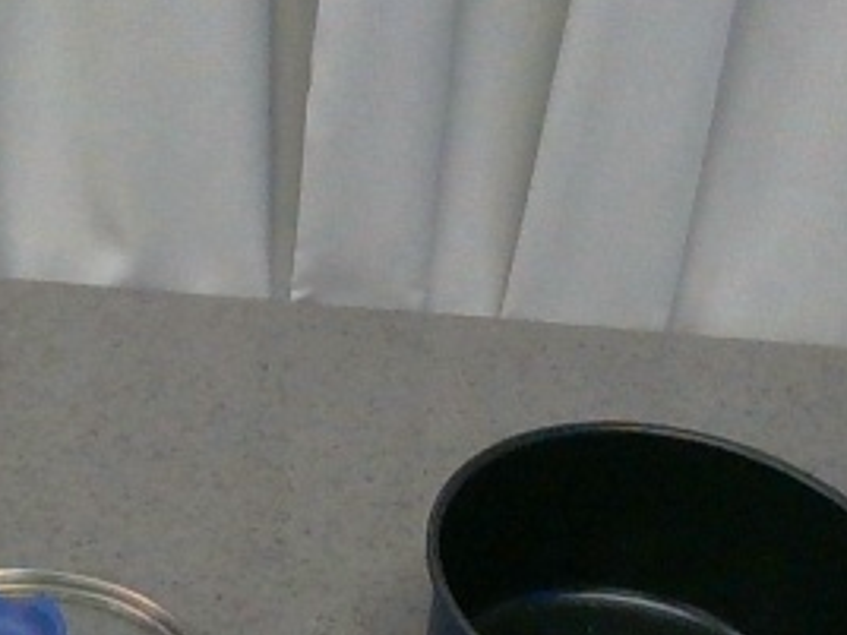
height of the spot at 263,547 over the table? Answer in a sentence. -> Relative to the table, the height of the spot at 263,547 is 0.0 inches.
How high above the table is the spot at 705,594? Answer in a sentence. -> The spot at 705,594 is 0.9 inches above the table.
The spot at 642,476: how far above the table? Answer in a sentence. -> The spot at 642,476 is 2.7 inches above the table.
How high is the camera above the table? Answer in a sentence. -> The camera is 13.6 inches above the table.
